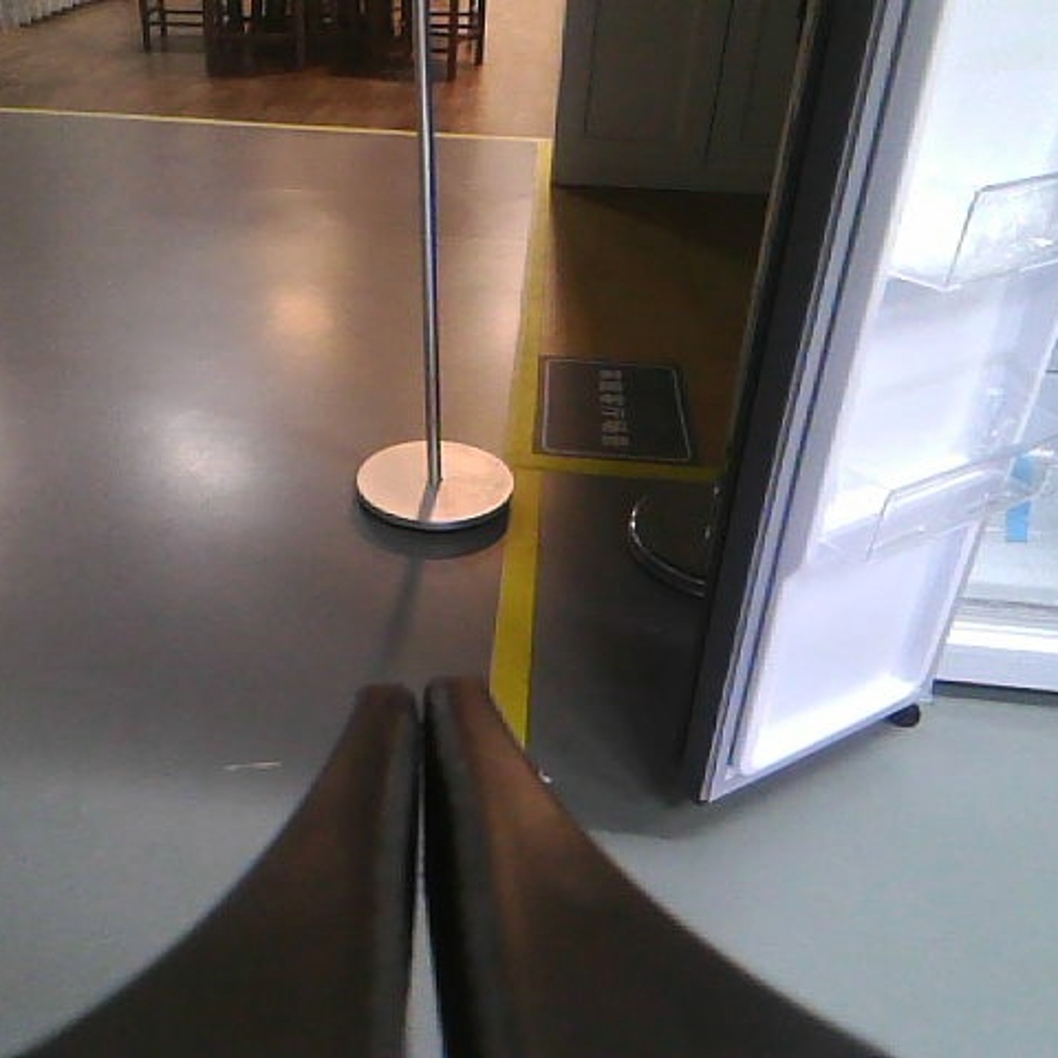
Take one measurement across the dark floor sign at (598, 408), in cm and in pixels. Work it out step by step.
True span ≈ 27.6 cm
Endpoints: (542, 405), (683, 414)
Span in pixels = √((683 - 542)² + (414 - 405)²) = 141 px
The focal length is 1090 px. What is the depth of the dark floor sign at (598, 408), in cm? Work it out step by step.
Depth = focal length · true span / span in pixels = 1090 · 27.6 / 141 = 213.4 cm
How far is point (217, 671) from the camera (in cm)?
148.8
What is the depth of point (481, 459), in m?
1.917
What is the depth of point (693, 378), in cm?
229.2
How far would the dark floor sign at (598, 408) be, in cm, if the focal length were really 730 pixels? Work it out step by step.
Depth = focal length · true span / span in pixels = 730 · 27.6 / 141 = 142.9 cm
